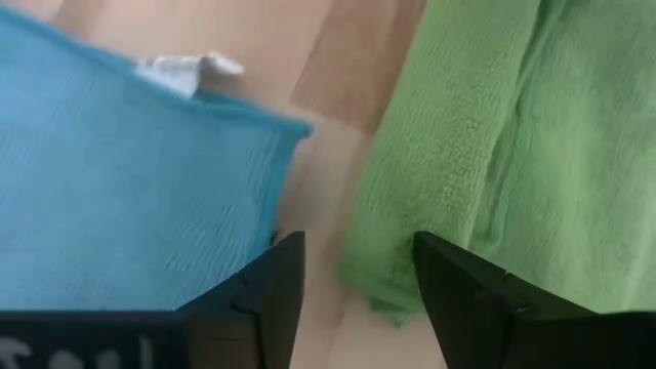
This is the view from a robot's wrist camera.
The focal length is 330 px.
1. What's the along-axis gap between the gripper tips and the green cloth at x=510, y=168? Use mm.
25
2. how do i move the hand so it points straight at the green cloth at x=510, y=168, left/right and up/down
Use mm. Positive means right and up.
[59, 18]
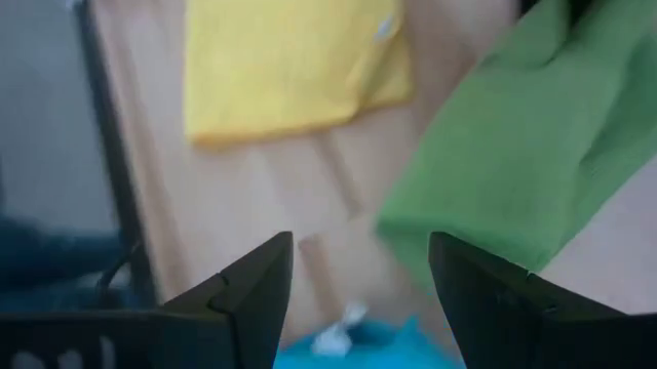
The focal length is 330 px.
3. What's the along-axis gap between the gripper tips and the yellow towel at x=295, y=62? Use mm.
127
4. how do i move the hand so it points straight at the yellow towel at x=295, y=62, left/right and up/down
Use mm. Count right and up as positive.
[-32, 56]
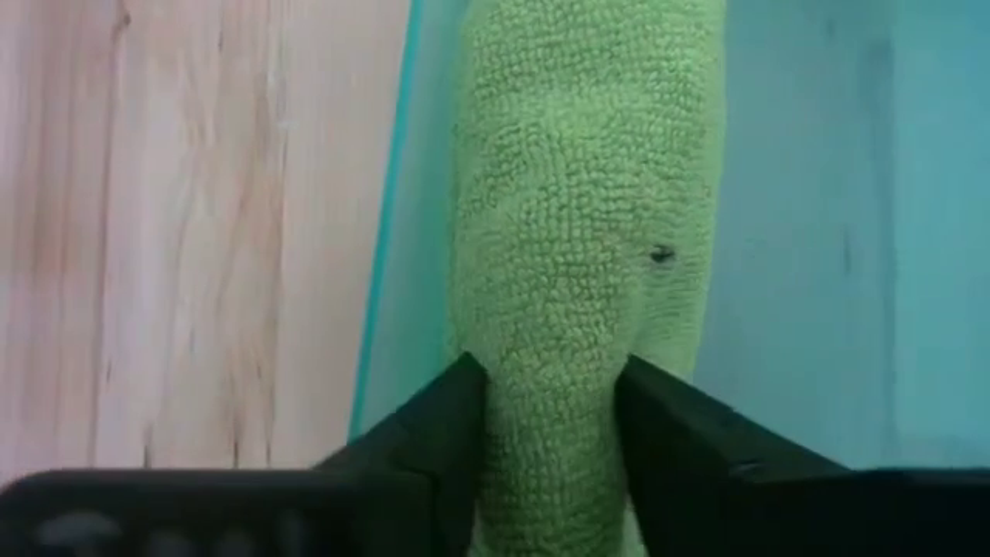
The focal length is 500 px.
5. how do i move the hand so it points straight at the green towel at x=590, y=130, left/right and up/down
Use mm. Count right and up as positive.
[7, 49]
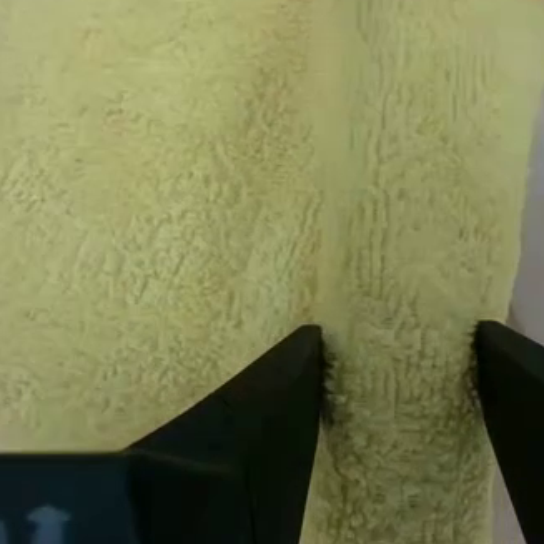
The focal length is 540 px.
6. how do i move the hand so it points straight at the yellow towel at x=168, y=150, left/right and up/down
Use mm. Use signs: + is right and up.
[-54, 34]
